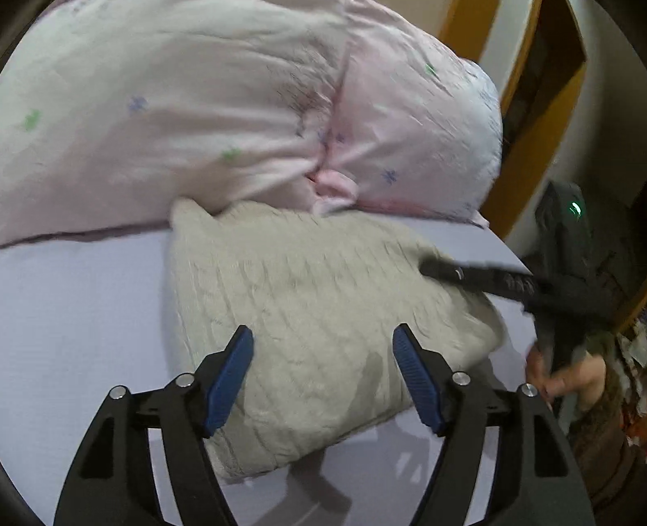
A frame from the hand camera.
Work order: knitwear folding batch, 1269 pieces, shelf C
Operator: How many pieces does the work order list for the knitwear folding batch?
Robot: The work order lists 1269 pieces.
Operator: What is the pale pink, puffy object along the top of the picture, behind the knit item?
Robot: Soft bedding with small star-like prints
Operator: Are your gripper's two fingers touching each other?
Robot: No, there is a wide gap between the two fingers.
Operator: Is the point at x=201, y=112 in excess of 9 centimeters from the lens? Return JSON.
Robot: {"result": true}
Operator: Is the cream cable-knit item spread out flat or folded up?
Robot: It is folded up into a compact bundle.
